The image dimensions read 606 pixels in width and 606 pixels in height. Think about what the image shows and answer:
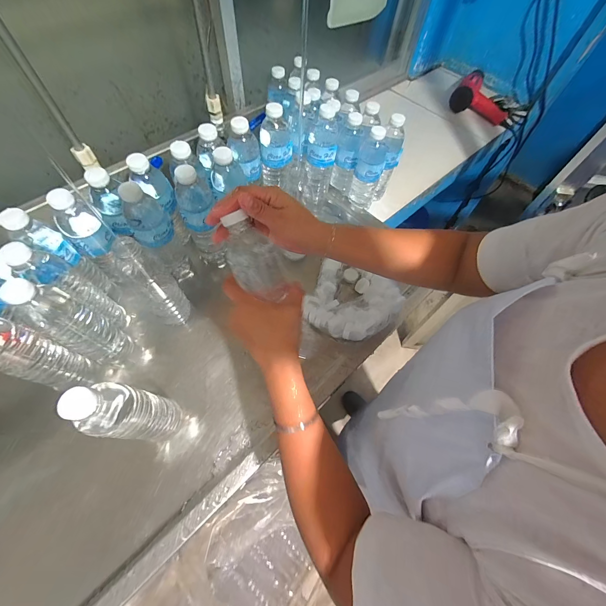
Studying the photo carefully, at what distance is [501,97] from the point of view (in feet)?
3.25

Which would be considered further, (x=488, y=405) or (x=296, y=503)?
(x=296, y=503)

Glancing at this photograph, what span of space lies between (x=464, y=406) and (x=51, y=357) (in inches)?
21.45

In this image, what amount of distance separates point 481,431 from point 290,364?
0.19m

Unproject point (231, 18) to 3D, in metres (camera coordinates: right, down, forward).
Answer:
(-0.144, -0.572, 0.566)

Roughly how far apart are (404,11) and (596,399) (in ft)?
3.94

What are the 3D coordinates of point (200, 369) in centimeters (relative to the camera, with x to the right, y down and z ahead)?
(-18.5, 11.9, 50.6)

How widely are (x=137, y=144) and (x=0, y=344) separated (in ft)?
1.65

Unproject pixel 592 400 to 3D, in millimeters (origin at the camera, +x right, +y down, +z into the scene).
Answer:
(172, 58, 167)

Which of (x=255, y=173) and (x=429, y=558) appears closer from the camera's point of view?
(x=429, y=558)

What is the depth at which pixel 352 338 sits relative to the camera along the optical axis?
1.734 feet

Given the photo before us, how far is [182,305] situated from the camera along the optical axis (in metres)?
0.52

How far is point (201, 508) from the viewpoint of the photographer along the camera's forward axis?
406 millimetres

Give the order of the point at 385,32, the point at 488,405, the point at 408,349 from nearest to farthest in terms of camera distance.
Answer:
1. the point at 488,405
2. the point at 385,32
3. the point at 408,349

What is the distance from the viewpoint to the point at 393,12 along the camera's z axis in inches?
33.58

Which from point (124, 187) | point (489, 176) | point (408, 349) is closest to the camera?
point (124, 187)

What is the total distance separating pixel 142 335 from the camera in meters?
0.53

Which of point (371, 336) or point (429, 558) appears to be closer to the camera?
point (429, 558)

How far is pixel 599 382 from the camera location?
17.0cm

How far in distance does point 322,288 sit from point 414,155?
0.88 m

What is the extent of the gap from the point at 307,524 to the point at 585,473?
0.23 metres

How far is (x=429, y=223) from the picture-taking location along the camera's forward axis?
4.950 feet

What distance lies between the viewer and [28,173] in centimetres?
54.7
